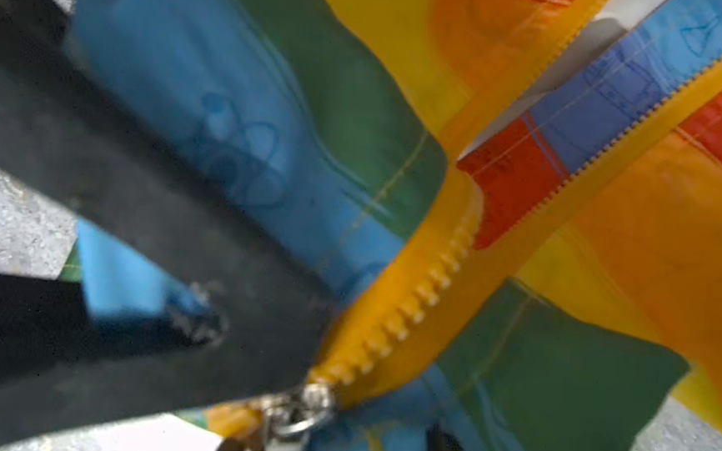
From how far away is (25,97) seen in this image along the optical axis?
51 millimetres

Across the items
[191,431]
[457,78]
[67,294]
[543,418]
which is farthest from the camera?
[191,431]

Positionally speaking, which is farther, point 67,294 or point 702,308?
point 702,308

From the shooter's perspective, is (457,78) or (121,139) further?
(457,78)

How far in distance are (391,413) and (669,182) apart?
146 mm

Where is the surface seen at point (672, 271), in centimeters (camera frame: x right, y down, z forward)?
(10.3, 1.3, 19.5)

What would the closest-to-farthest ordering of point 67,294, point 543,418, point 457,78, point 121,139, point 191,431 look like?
point 121,139, point 67,294, point 543,418, point 457,78, point 191,431

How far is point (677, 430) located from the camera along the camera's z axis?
234 millimetres

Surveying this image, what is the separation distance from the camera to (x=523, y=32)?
7.77 inches

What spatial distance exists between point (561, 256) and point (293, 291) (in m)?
0.131

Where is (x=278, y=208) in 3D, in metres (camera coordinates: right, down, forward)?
(-0.012, -0.003, 0.080)

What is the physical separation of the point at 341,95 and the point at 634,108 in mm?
152

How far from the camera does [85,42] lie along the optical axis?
0.065 metres

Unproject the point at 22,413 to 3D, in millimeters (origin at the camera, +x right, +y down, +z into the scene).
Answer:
(-40, 20, 67)

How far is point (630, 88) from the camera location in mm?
202

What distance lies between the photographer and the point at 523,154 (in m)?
0.197

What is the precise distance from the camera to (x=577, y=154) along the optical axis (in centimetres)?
20.1

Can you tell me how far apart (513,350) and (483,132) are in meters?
0.092

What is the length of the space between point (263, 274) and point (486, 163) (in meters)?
0.135

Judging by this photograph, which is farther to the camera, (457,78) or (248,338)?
(457,78)

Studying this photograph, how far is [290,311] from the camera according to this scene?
76mm

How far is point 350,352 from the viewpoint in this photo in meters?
0.086
